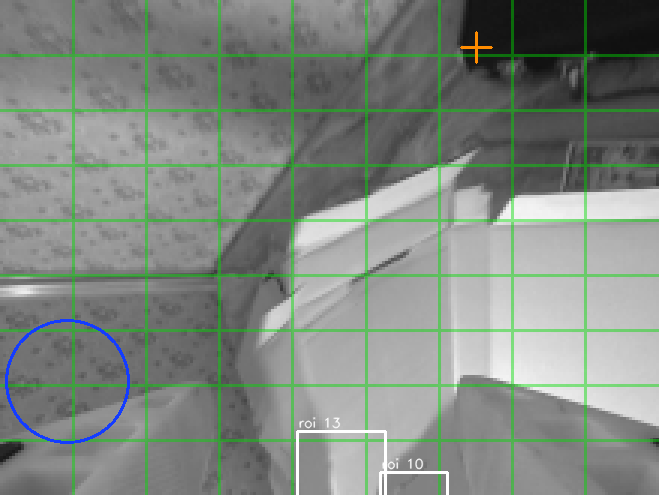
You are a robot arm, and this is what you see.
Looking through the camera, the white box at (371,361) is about 25.1 cm away.
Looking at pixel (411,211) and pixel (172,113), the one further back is pixel (172,113).
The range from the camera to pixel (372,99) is 56.2 cm.
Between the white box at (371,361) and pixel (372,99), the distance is 41.9 cm.
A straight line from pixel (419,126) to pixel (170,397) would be 47.8 cm long.
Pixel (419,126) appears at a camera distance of 50.0 cm.
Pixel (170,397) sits 8.2 cm from the camera.
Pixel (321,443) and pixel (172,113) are 48.6 cm apart.
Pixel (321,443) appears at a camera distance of 23.4 cm.
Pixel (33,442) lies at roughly 6.6 cm from the camera.
